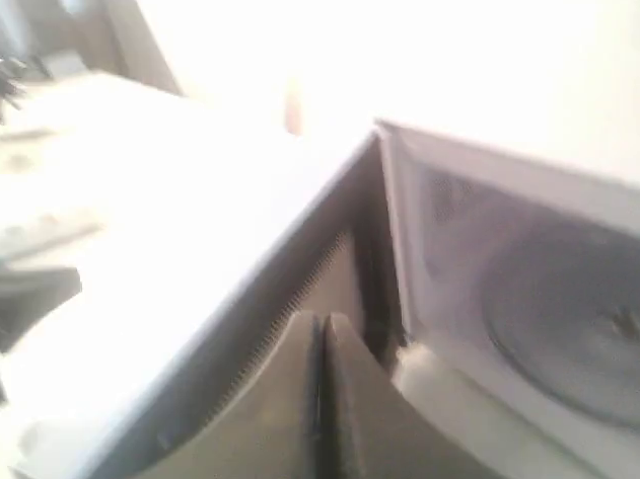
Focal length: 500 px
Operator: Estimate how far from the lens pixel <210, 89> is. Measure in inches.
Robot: Around 72.9in.
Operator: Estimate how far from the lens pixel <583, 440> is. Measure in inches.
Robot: Around 15.0in.
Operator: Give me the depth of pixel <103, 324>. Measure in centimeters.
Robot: Around 67.5cm.
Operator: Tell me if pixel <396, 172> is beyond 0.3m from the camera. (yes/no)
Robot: Yes.
